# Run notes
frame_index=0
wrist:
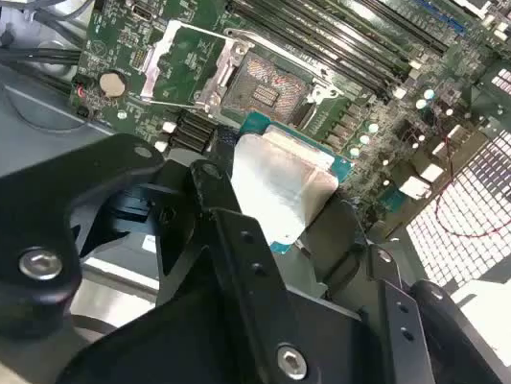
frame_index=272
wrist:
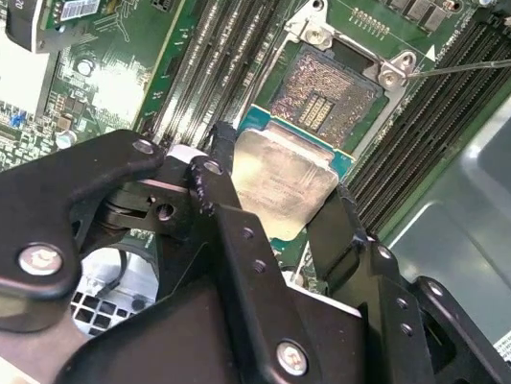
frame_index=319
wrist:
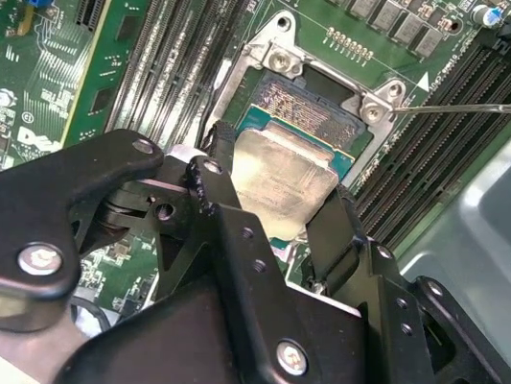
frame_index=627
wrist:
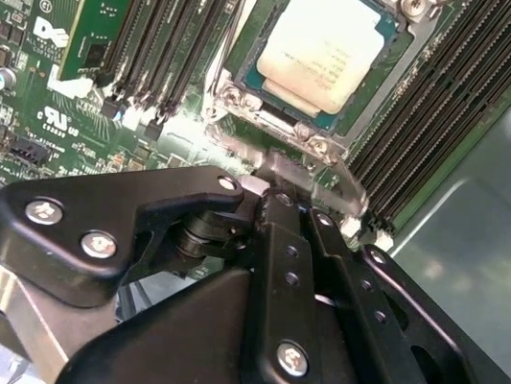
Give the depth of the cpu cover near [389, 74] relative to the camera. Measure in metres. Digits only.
0.168
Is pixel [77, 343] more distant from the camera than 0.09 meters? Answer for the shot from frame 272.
No
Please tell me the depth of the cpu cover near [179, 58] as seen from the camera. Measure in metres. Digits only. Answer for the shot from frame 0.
0.297
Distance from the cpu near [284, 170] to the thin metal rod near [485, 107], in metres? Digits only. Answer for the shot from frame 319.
0.069
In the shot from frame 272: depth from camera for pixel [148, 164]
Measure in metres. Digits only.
0.099
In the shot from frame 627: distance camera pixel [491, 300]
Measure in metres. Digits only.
0.141
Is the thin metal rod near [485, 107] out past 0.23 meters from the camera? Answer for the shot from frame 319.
No
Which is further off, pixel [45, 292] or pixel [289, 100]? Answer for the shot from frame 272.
pixel [289, 100]
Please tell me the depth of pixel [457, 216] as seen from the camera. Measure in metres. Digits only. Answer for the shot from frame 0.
0.292
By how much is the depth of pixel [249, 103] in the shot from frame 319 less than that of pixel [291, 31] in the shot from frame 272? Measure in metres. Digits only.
0.026
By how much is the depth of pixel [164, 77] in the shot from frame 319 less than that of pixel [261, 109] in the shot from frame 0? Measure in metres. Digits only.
0.157
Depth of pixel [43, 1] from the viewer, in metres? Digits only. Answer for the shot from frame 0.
0.217
